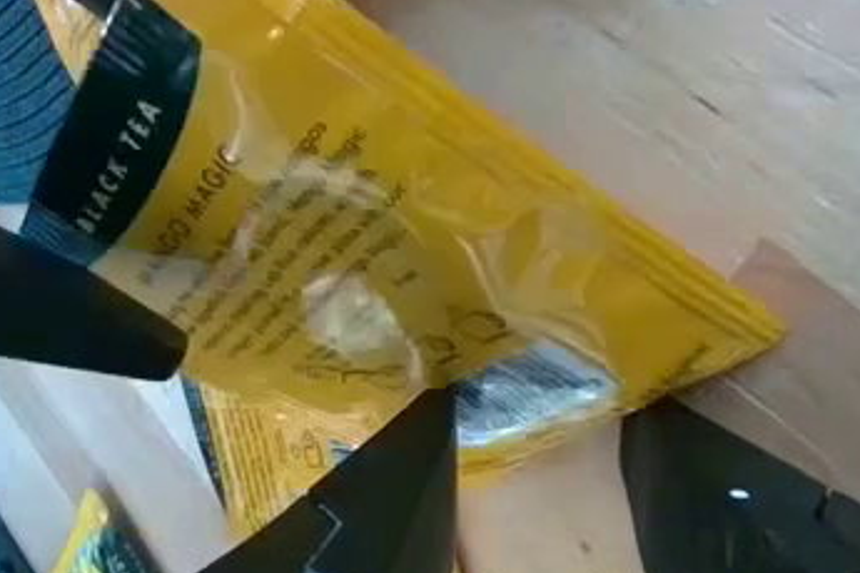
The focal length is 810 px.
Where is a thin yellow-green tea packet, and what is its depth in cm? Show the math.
Pixel: (377, 257)
Edges: (97, 50), (584, 423)
Size in the image = sqrt((584 - 97)^2 + (423 - 50)^2) = 613 px
True size: about 6.8 cm
Distance = focal length * true size / size in the image = 810 * 6.8 / 613 = 9.0 cm
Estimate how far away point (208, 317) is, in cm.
9.9
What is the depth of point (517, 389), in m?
0.101
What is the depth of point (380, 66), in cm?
7.7
